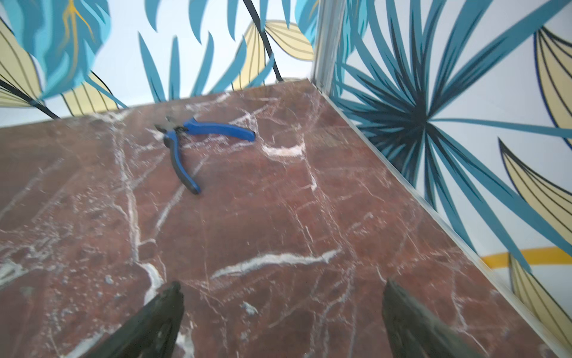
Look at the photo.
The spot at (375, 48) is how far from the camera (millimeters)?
336 mm
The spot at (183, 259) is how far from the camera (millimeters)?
201 mm
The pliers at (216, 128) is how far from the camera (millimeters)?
308 mm
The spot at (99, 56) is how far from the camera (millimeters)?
334 mm
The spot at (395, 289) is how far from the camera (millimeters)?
86 mm
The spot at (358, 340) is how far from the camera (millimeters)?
166 mm
